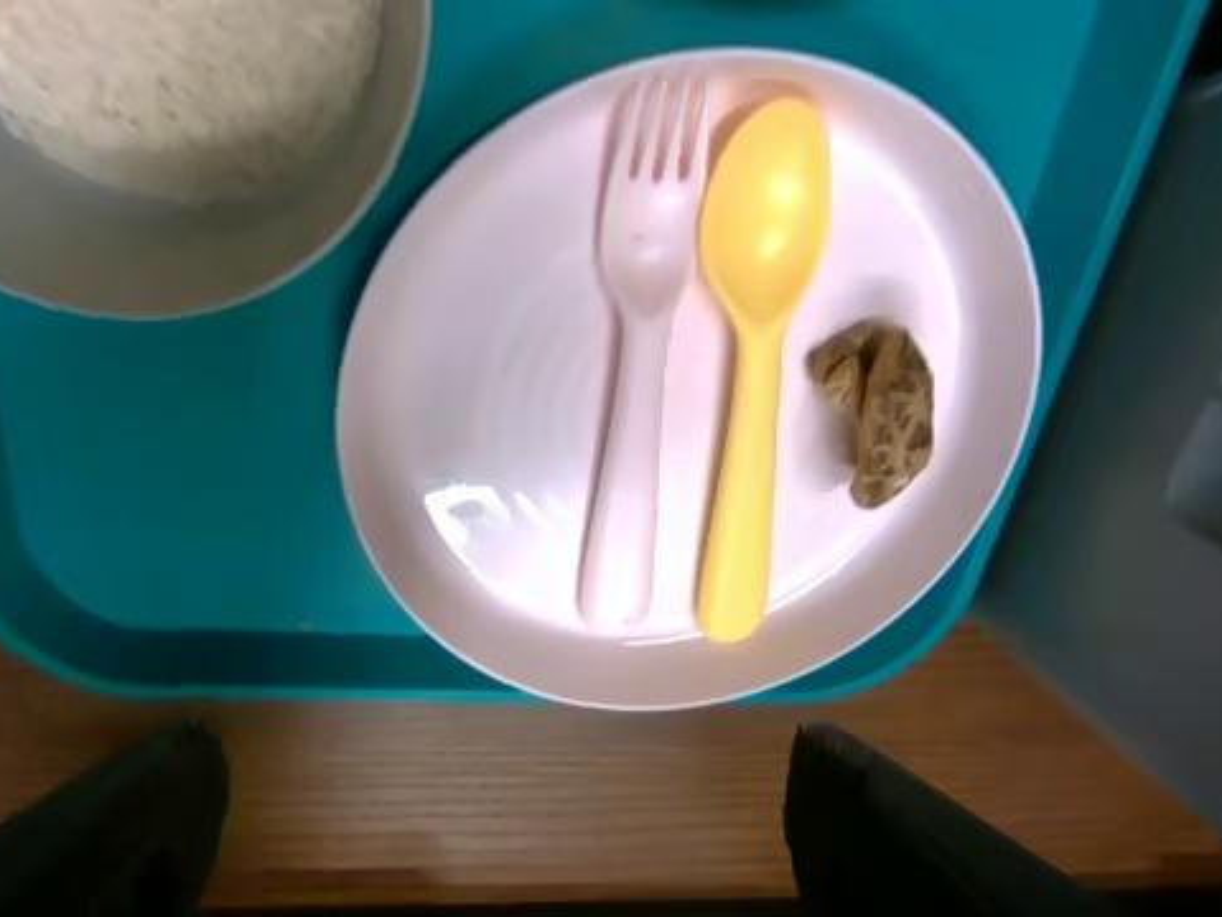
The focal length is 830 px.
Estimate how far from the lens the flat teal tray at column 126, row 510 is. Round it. 24 cm
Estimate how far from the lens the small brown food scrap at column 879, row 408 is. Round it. 22 cm
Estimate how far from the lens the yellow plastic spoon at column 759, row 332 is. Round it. 22 cm
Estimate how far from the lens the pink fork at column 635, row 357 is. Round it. 23 cm
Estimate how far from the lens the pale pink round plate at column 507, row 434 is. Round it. 23 cm
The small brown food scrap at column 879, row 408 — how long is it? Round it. 5 cm
